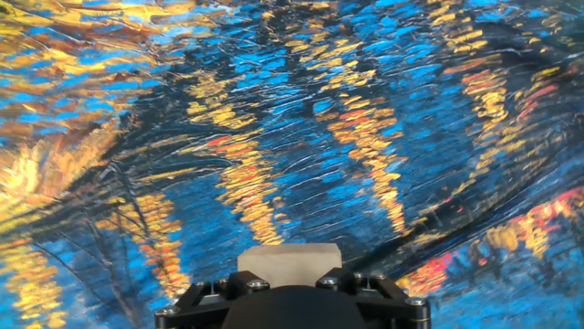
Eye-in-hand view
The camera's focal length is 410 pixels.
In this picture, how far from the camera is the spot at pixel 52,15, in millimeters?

approximately 418 millimeters

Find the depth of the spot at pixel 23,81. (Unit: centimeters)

approximately 42.1 centimeters

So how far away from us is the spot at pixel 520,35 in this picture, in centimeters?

approximately 44.9 centimeters

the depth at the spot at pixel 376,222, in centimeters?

approximately 45.9 centimeters

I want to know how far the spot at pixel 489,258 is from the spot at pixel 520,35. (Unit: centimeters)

approximately 24.9 centimeters

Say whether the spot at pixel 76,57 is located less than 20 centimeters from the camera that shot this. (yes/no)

no

